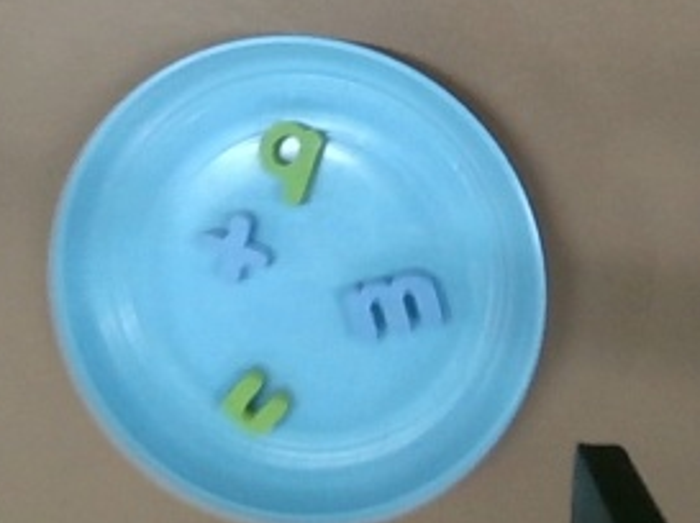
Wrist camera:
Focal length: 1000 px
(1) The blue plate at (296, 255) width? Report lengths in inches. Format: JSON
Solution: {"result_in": 7.9}
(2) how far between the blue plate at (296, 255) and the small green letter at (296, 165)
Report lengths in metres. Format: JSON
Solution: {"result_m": 0.038}
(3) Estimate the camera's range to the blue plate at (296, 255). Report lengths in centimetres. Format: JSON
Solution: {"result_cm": 41.3}
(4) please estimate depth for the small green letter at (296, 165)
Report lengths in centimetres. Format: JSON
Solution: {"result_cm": 40.7}
